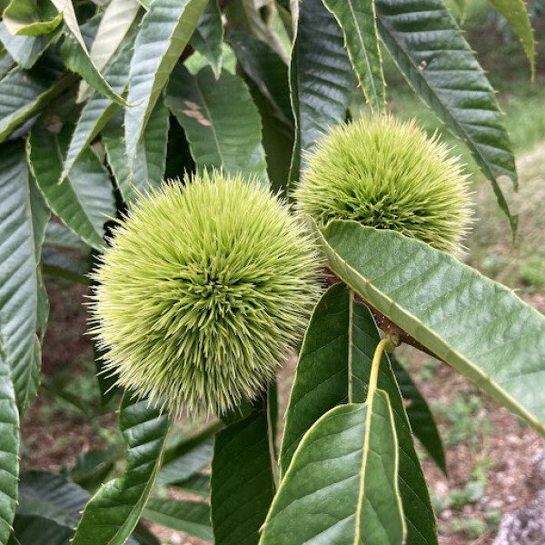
what depth is the spiky husk at column 203, row 293 at
(in millimeters) Just the number.
277
Teleop here, how wide is the spiky husk at column 203, row 293 so I can set the jaws (millimeters)? Just the number.
71
So how far is the dark green leaf at column 99, row 105 from the spiky husk at column 203, row 293 (millimeters)? Just the number.
90
In this picture, how far from the camera is the dark green leaf at column 99, row 105 (millimeters)? Just the number.
325
